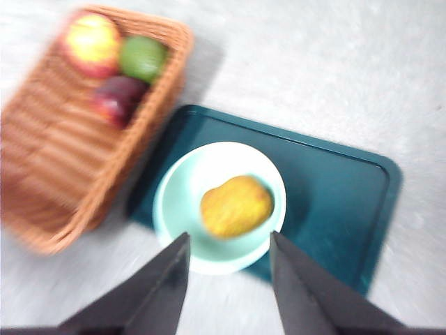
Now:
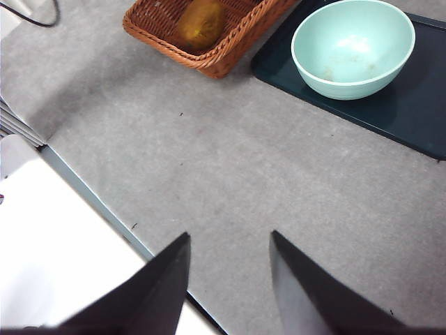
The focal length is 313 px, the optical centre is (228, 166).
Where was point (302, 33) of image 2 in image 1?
[168, 189]
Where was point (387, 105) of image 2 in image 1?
hidden
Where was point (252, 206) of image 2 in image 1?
out of view
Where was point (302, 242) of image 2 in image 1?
out of view
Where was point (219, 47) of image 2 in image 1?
[74, 221]
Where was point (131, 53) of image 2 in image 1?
out of view
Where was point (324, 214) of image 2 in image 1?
out of view
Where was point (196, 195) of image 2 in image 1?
out of view
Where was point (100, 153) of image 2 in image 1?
out of view
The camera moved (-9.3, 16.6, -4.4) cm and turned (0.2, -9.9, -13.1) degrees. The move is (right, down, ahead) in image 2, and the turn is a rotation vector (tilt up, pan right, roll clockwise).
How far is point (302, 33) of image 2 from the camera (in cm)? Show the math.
Match in image 1: (168, 189)
Lens distortion: small
With the camera's turn undone = (168, 189) rotated by (-0.2, 9.9, 13.1) degrees = (219, 182)
Shift in y = 182 − 33 = 149 px
Pixels from centre = 182 − 166 = 16 px
Depth = (focal length × move down − pixels from centre × move ahead) ÷ shift = (313 × 16.6 − 16 × (-4.4)) ÷ 149 = (5195.8 − (-70.4)) ÷ 149 = 5266.2 ÷ 149 = 35.3 cm
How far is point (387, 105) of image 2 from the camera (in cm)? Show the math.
Match in image 1: hidden, so can't triangulate
Estimated depth ≈ 34.5 cm
